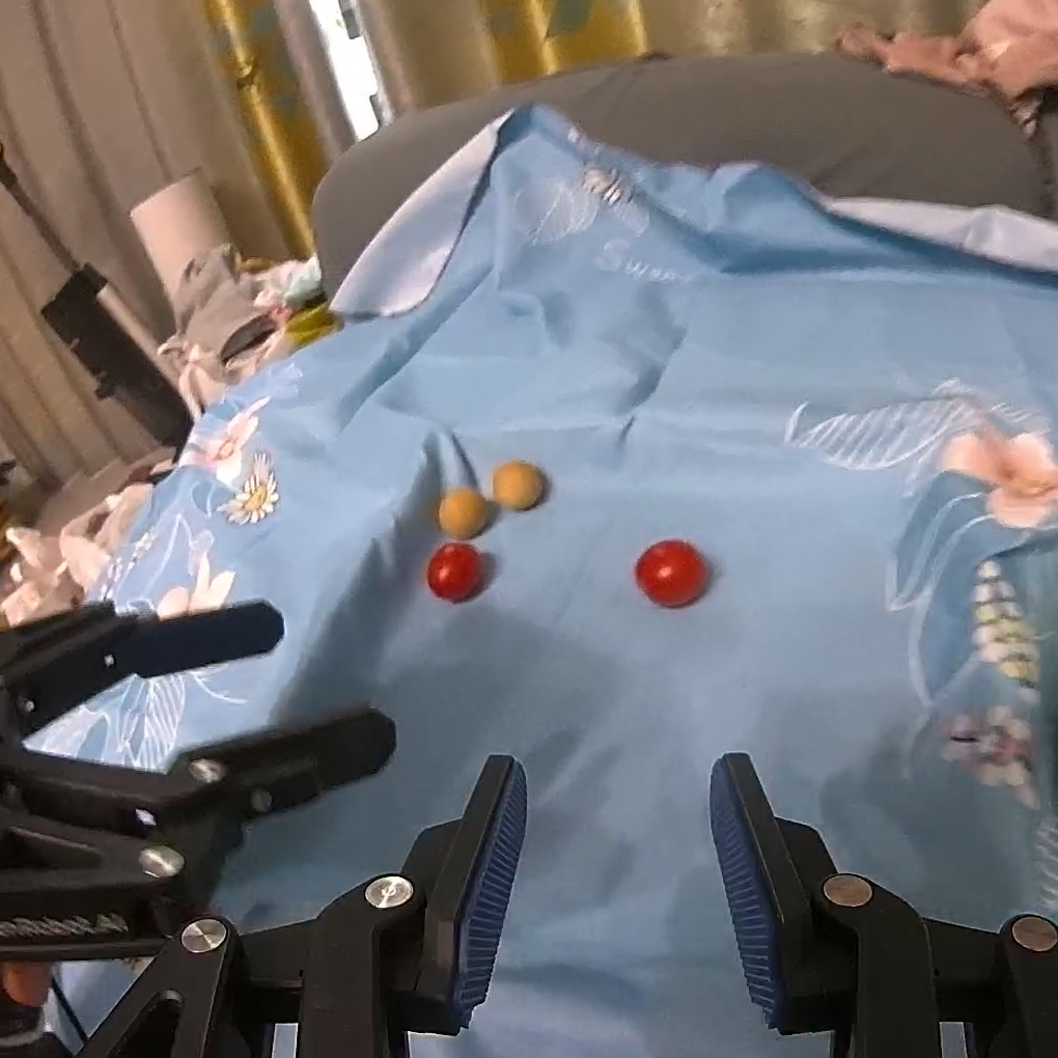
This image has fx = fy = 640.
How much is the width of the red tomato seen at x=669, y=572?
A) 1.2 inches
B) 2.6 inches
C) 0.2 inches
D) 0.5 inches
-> A) 1.2 inches
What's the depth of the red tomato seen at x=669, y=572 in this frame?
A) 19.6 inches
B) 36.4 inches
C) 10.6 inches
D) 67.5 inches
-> C) 10.6 inches
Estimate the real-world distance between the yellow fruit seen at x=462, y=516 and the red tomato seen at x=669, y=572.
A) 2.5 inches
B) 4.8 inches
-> B) 4.8 inches
